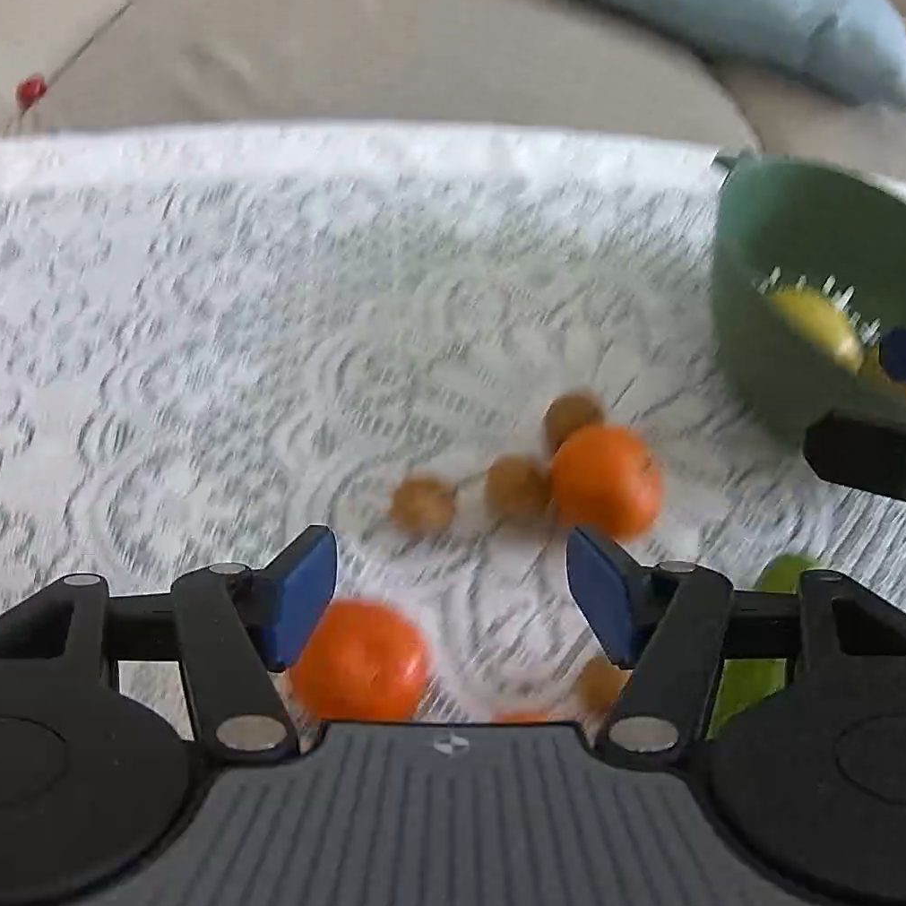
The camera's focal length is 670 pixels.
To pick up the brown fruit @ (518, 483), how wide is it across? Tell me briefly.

The brown fruit @ (518, 483) is roughly 25 millimetres across.

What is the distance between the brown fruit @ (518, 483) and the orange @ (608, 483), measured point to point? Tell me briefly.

A string stretched from the brown fruit @ (518, 483) to the orange @ (608, 483) would measure 35 millimetres.

